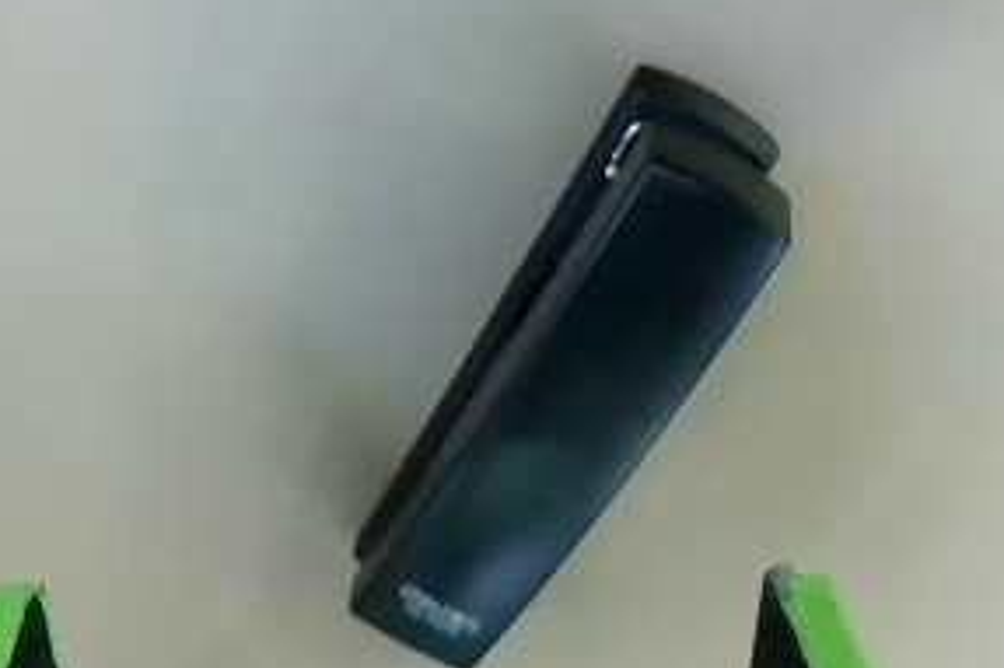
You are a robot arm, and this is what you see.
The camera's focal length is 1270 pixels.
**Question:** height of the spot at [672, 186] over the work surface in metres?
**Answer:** 0.055

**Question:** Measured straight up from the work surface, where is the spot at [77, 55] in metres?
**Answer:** 0.000

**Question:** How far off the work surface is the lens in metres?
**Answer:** 0.250

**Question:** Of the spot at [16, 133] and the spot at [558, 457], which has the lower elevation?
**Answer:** spot at [16, 133]

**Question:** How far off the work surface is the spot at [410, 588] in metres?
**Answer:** 0.039

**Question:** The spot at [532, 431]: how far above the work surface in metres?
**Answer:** 0.047

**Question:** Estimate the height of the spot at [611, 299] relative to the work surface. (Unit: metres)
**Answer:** 0.052

